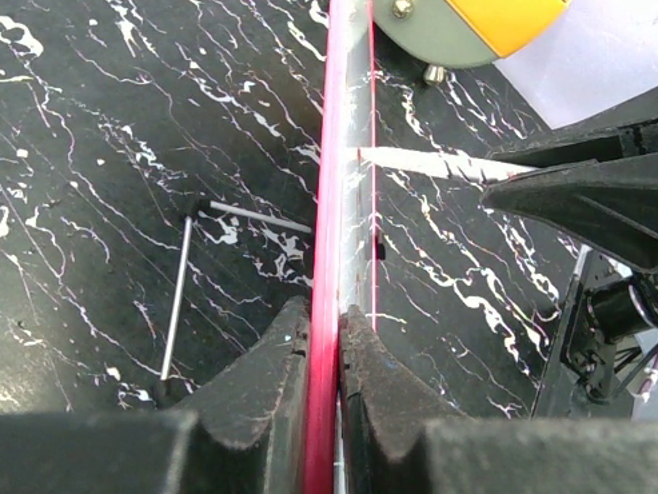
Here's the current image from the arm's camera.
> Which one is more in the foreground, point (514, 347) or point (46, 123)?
point (46, 123)
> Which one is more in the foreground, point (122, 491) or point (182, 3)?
point (122, 491)
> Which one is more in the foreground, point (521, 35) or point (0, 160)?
point (0, 160)
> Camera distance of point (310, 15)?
around 60.3 centimeters
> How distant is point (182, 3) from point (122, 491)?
around 53.6 centimeters
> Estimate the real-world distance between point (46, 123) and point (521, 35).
around 44.5 centimeters
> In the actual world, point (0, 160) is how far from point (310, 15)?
around 36.1 centimeters
